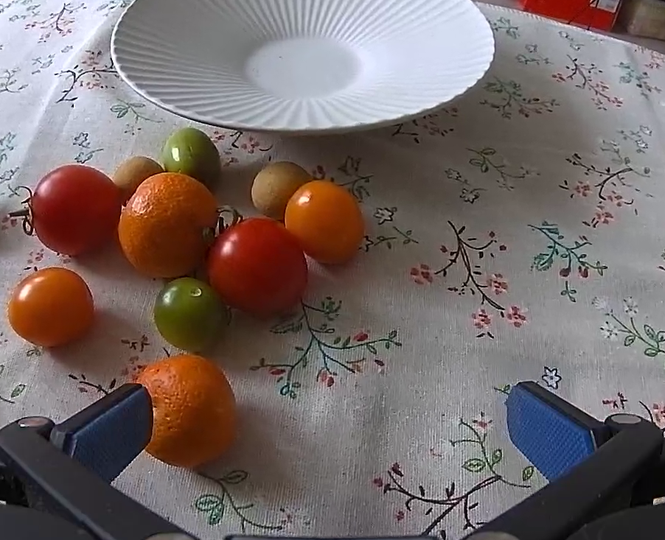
Need the camera-distance difference: the surface at (x=601, y=101) minus the surface at (x=257, y=421).
1) 0.137 m
2) 0.061 m
3) 0.092 m
Answer: 1
Is the surface at (x=314, y=107) at a shallower depth than the surface at (x=379, y=509)?
1) Yes
2) No
Answer: 2
Is the surface at (x=35, y=83) at less than 0.5 m from the camera?
1) No
2) Yes
Answer: 2
